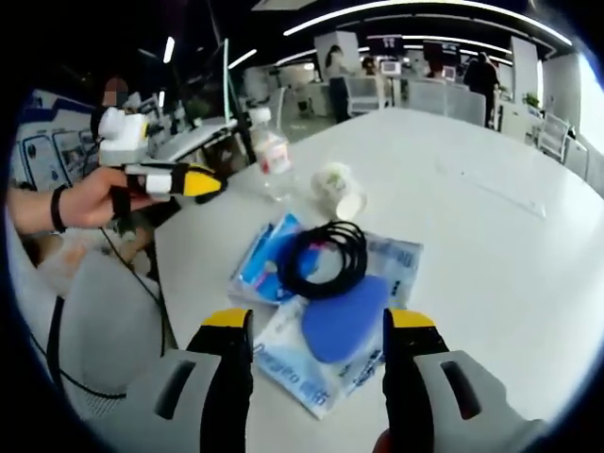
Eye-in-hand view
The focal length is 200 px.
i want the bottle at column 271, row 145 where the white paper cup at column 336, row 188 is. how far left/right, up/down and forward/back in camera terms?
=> right by 10.4 centimetres / down by 7.7 centimetres / back by 2.1 centimetres
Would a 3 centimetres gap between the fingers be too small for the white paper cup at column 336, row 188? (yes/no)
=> yes
